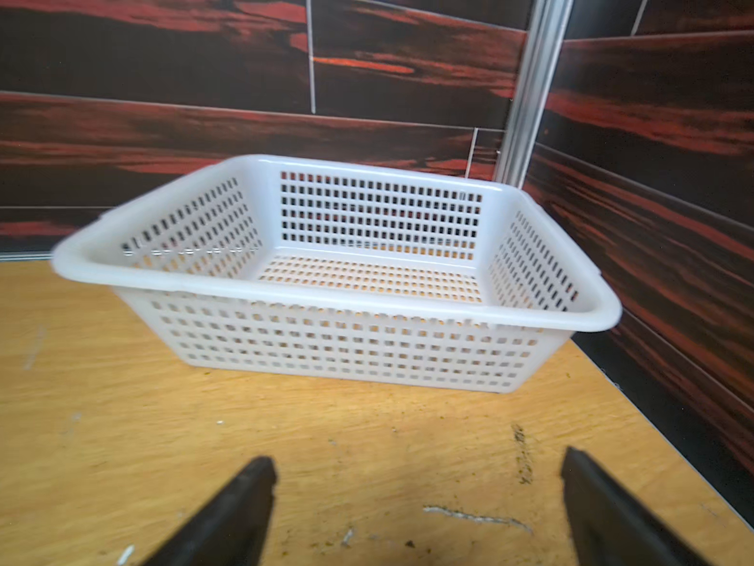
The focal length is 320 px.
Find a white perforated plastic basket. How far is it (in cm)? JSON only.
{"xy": [343, 351], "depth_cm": 23.0}
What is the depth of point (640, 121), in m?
0.32
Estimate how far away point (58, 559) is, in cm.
15.9
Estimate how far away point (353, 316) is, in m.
0.20
